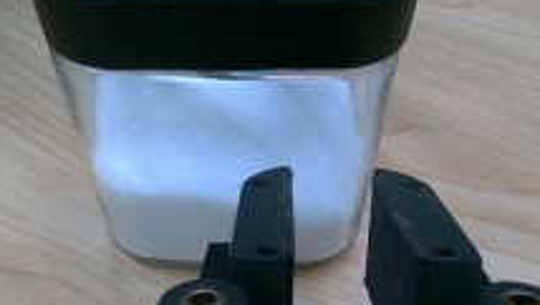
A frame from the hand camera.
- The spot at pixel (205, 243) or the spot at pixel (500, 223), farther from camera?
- the spot at pixel (500, 223)
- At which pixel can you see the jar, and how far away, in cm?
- (220, 84), 11 cm
